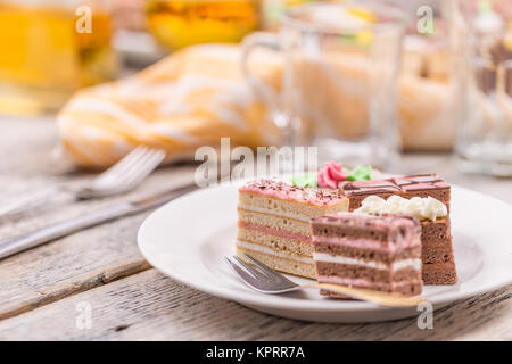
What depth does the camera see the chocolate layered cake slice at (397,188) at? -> about 72.1 cm
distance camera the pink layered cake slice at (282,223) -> about 72.1 cm
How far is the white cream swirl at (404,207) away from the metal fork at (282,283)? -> about 7.6 cm
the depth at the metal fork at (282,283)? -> about 67.5 cm
